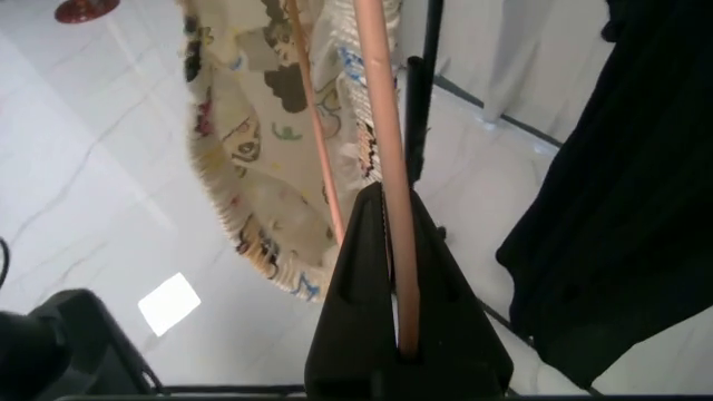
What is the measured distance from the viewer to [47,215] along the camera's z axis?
1344 millimetres

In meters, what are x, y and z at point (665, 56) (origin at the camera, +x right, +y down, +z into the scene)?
(0.274, -0.126, 0.312)

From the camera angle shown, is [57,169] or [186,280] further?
[57,169]

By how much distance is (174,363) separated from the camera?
101.6 centimetres

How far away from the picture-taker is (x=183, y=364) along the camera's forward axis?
3.323 ft

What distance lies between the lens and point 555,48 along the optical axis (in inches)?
47.23

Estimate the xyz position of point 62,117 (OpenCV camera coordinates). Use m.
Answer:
(-1.379, -0.390, 1.686)

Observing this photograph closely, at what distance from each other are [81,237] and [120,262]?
208mm

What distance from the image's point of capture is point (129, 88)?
1.805 m

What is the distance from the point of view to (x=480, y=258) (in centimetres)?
115.0

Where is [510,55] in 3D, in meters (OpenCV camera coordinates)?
(0.567, -0.523, 1.293)

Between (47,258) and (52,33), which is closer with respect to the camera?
(47,258)

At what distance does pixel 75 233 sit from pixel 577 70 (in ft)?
6.053

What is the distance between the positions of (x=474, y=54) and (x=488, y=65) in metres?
0.076

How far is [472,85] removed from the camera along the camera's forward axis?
153.7 cm

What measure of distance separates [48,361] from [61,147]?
1.580 metres

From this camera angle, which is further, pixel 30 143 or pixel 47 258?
pixel 30 143

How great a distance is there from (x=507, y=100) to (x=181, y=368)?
4.771 ft

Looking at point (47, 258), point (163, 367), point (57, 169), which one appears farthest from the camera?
point (57, 169)

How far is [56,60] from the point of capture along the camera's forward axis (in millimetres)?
1984

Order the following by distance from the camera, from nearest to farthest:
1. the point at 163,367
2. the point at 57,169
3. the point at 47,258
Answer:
1. the point at 163,367
2. the point at 47,258
3. the point at 57,169

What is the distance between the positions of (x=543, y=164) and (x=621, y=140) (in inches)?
41.97

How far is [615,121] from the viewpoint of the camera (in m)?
0.390
